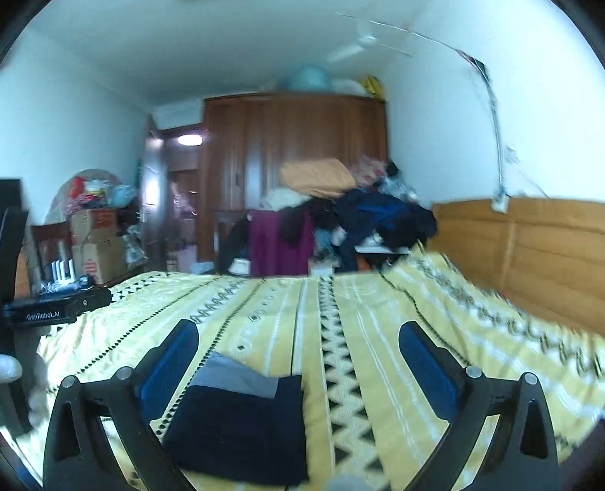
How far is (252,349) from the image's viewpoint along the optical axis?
68.8 centimetres

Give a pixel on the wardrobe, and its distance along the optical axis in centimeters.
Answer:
(294, 131), 234.1 centimeters

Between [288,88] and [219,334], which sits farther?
[288,88]

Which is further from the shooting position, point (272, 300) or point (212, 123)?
point (212, 123)

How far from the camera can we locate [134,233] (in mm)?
2121

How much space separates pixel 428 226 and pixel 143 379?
1.66m

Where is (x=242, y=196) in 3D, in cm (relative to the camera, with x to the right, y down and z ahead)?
(-64.2, -52.9, 242.7)

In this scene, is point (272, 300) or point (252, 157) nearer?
point (272, 300)

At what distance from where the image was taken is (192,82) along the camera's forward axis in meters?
2.26

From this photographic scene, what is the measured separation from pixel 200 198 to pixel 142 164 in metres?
1.03

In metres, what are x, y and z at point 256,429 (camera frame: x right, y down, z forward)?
(-0.089, 0.353, 0.348)

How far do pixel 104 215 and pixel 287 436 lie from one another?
2275 mm

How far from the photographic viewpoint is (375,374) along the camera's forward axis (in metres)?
0.53

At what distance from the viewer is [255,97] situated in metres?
2.31

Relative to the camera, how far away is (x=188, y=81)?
7.266 ft

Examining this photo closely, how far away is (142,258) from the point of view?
84.51 inches

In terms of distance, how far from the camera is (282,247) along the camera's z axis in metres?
1.90

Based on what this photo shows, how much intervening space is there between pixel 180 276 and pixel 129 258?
1.04 metres
